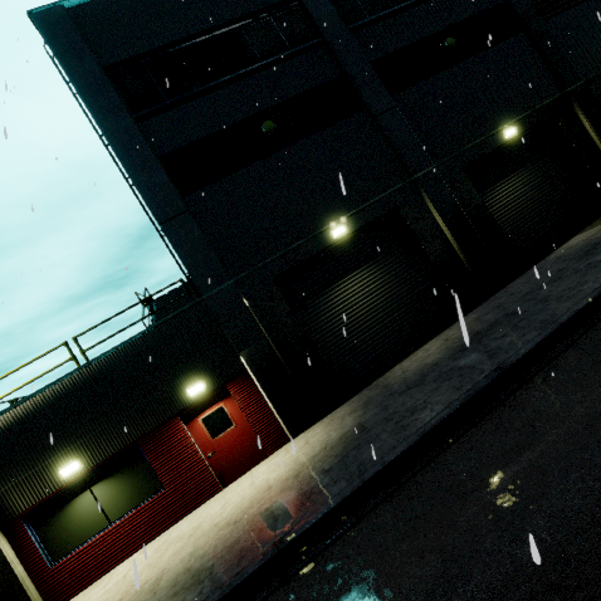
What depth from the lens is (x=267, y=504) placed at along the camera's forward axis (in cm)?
873

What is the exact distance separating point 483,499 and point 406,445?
2.07 metres

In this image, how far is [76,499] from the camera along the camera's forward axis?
11.6 metres

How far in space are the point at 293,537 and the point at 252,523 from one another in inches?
75.3

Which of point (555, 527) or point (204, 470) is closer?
point (555, 527)

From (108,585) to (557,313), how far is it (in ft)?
39.5

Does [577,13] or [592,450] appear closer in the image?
[592,450]

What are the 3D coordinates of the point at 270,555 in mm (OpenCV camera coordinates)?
(-422, 3989, 6657)

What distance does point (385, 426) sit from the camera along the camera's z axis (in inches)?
338

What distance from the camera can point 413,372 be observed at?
10.9m

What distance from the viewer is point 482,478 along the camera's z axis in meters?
5.48

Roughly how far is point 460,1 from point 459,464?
1715 cm

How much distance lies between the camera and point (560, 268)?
11.3 meters

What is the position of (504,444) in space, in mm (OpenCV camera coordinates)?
(3060, 2138, 5840)

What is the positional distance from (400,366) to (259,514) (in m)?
5.84

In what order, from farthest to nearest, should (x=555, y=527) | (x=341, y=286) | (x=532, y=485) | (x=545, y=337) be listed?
1. (x=341, y=286)
2. (x=545, y=337)
3. (x=532, y=485)
4. (x=555, y=527)

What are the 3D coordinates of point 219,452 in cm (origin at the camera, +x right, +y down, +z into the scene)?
(-224, 430, 1207)

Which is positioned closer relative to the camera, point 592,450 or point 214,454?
point 592,450

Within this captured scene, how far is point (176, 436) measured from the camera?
11.9 meters

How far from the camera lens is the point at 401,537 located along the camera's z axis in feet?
18.0

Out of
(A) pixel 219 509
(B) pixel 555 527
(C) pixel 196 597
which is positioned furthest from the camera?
(A) pixel 219 509

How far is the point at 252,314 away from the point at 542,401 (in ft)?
26.7

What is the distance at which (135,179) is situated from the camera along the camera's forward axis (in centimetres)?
1228
